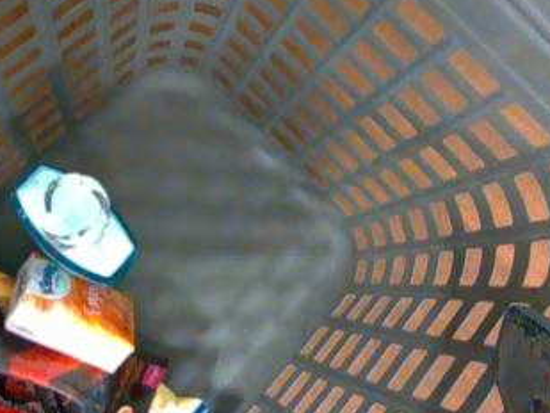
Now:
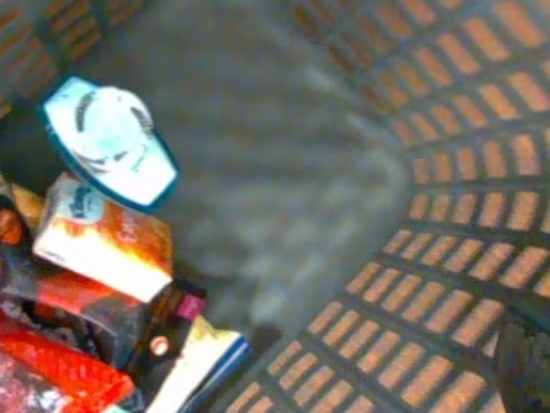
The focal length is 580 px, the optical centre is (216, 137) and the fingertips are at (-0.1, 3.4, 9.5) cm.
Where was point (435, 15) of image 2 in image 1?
[354, 101]
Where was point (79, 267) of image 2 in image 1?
[47, 341]
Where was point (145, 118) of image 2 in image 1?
[104, 198]
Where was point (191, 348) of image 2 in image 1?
out of view
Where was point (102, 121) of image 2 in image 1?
[67, 203]
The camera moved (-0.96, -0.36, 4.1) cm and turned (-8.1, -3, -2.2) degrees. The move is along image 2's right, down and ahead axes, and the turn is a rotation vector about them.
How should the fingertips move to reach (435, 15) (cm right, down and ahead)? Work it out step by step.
In image 1: (354, 101)
Lens distortion: small
Without the rotation = (354, 101) rotated by (8.1, 3, 2.2) degrees = (392, 22)
Disparity in x = 392 − 435 = -43 px
Pixels from centre = 392 − 216 = 176 px
Depth = (focal length × move right − pixels from centre × move ahead) / disparity = (580 × (-0.96) − 176 × 4.1) / (-43) = (-556.8 − 721.6) / (-43) = -1278.4 / (-43) = 29.7 cm
Right of the camera = (x − centre x) × depth / focal length = (435 − 216) × 29.7 / 580 = 11.2 cm
Down from the camera = (y − centre y) × depth / focal length = (15 − 137) × 29.7 / 580 = -6.2 cm
Offset = (right, down, depth) − fingertips = (11.2, -6.2, 29.7) − (-0.1, 3.4, 9.5) = (11.3, -9.6, 20.2) cm
Between the fingers? no
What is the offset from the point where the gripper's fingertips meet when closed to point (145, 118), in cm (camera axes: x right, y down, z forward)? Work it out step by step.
In image 1: (104, 198)
Lens distortion: small
Without the rotation = (104, 198) rotated by (8.1, 3, 2.2) degrees = (135, 112)
Disparity in x = 135 − 145 = -10 px
Pixels from centre = 135 − 216 = -81 px
Depth = (focal length × move right − pixels from centre × move ahead) / disparity = (580 × (-0.96) − (-81) × 4.1) / (-10) = (-556.8 − (-332.1)) / (-10) = -224.7 / (-10) = 22.5 cm
Right of the camera = (x − centre x) × depth / focal length = (145 − 216) × 22.5 / 580 = -2.8 cm
Down from the camera = (y − centre y) × depth / focal length = (118 − 137) × 22.5 / 580 = -0.7 cm
Offset = (right, down, depth) − fingertips = (-2.8, -0.7, 22.5) − (-0.1, 3.4, 9.5) = (-2.7, -4.1, 13.0) cm
Between the fingers? no
